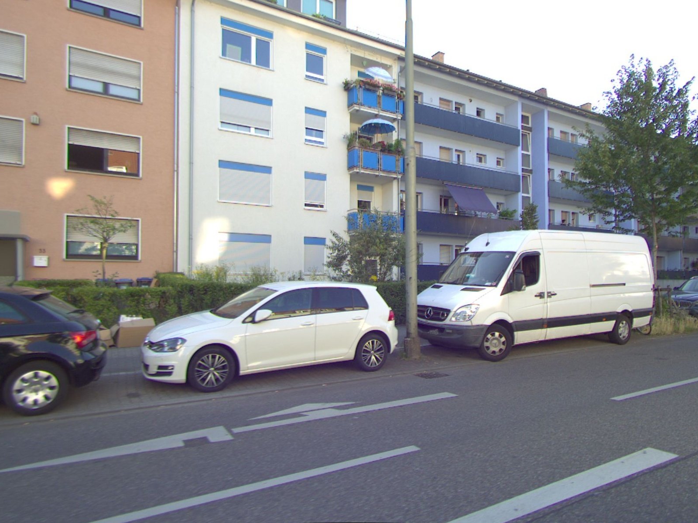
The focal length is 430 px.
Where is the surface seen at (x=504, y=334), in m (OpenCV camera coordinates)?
(3.01, 1.34, 8.21)

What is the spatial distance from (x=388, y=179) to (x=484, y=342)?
14906 mm

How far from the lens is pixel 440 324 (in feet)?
27.7

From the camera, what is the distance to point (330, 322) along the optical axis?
686cm

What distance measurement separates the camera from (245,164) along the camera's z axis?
18.3 meters

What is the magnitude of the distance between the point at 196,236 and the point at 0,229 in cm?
613

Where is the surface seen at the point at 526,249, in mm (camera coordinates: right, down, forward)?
(3642, -231, 8740)

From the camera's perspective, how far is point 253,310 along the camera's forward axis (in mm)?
6246

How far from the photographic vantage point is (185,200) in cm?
1699

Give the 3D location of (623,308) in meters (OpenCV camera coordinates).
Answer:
(6.91, 1.14, 10.68)

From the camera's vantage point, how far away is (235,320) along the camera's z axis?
6211 mm

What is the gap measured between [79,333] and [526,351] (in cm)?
782

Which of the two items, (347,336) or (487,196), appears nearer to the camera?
(347,336)

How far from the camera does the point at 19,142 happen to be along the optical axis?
14.5m

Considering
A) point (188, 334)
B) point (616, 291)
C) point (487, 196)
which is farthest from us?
point (487, 196)

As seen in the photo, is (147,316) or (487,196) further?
(487,196)

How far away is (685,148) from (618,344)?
6057 millimetres

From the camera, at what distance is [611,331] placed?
33.7ft

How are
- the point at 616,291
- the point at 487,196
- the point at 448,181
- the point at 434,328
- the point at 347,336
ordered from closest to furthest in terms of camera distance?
the point at 347,336 < the point at 434,328 < the point at 616,291 < the point at 448,181 < the point at 487,196

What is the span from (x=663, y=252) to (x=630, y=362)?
37.1 m

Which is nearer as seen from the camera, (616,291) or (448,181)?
(616,291)

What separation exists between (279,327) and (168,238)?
11.9m

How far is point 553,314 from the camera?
9.09 metres
